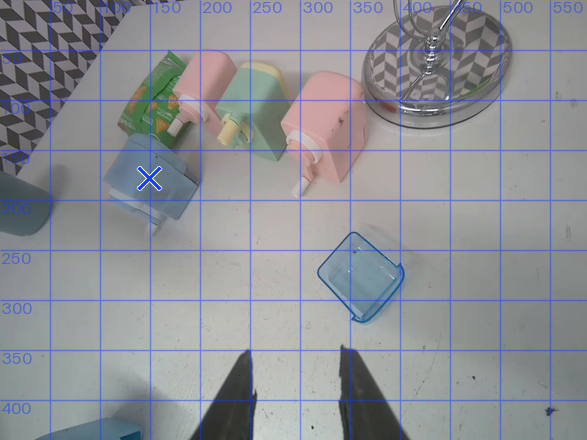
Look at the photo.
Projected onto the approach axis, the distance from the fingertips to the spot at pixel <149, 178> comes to 7.7 in.
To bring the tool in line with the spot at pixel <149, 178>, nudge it left.
